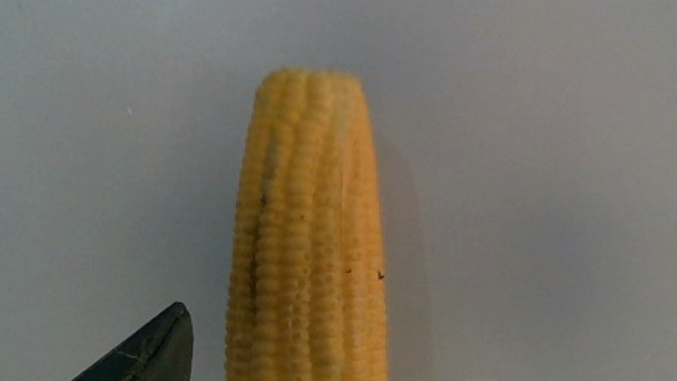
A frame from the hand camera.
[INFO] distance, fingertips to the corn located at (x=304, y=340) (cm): 7.8
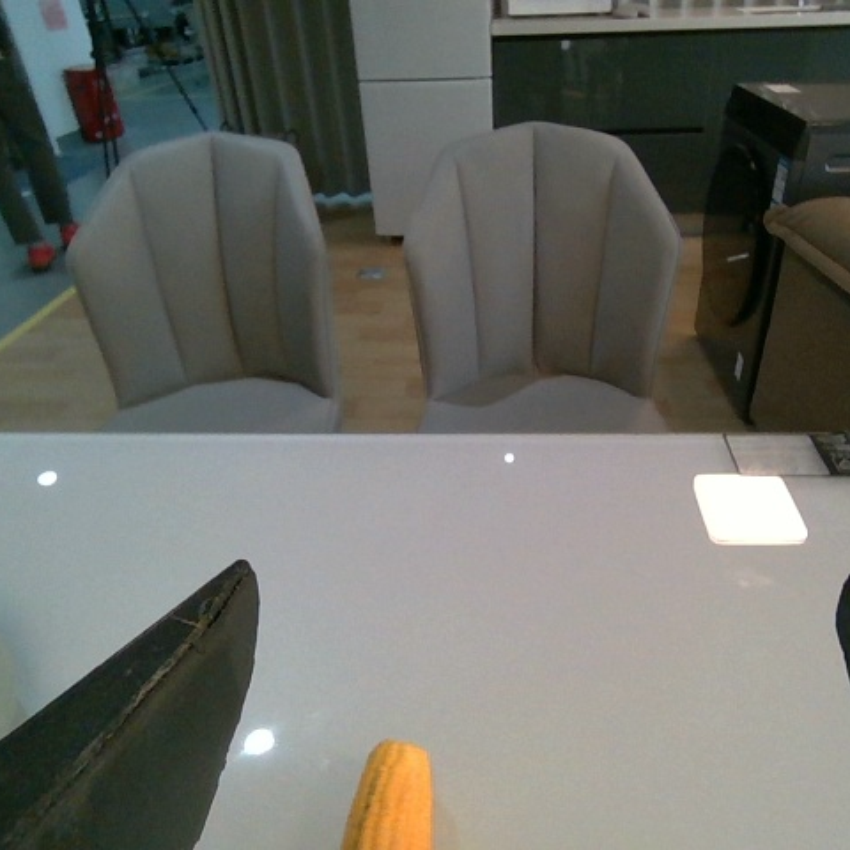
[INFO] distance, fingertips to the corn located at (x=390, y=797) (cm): 32.3
